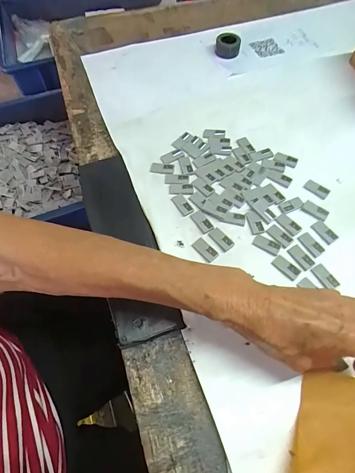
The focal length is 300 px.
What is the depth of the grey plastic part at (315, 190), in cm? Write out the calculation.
Edge pixels: (306, 182), (327, 196)
Actual span ≈ 3.0 cm
Span in pixels = √((327 − 306)² + (196 − 182)²) = 25 px
Distance = focal length × actual span / span in pixels = 300 × 3.0 / 25 = 36.0 cm
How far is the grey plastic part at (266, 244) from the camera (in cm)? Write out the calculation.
Edge pixels: (254, 238), (279, 251)
Actual span ≈ 3.0 cm
Span in pixels = √((279 − 254)² + (251 − 238)²) = 28 px
Distance = focal length × actual span / span in pixels = 300 × 3.0 / 28 = 32.1 cm
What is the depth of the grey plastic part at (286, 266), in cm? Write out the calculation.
Edge pixels: (274, 258), (297, 276)
Actual span ≈ 3.0 cm
Span in pixels = √((297 − 274)² + (276 − 258)²) = 29 px
Distance = focal length × actual span / span in pixels = 300 × 3.0 / 29 = 31.0 cm
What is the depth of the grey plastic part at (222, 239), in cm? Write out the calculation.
Edge pixels: (212, 229), (230, 248)
Actual span ≈ 2.8 cm
Span in pixels = √((230 − 212)² + (248 − 229)²) = 26 px
Distance = focal length × actual span / span in pixels = 300 × 2.8 / 26 = 32.3 cm
